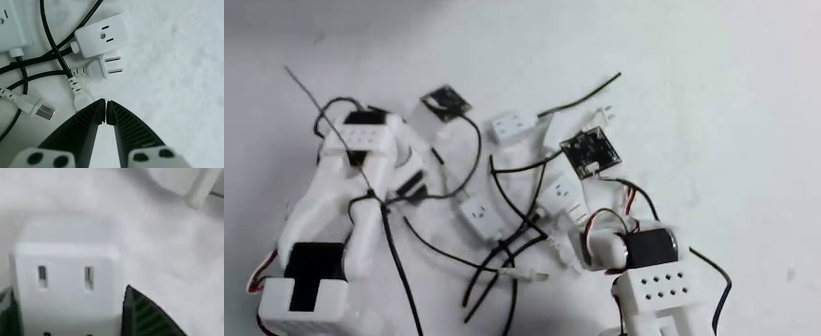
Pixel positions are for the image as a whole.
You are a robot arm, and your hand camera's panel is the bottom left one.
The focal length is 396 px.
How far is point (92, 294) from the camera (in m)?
0.105
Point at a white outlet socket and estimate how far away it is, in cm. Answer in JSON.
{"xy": [68, 280], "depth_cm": 10.4}
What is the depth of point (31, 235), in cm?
10.8
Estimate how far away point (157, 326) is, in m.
0.103
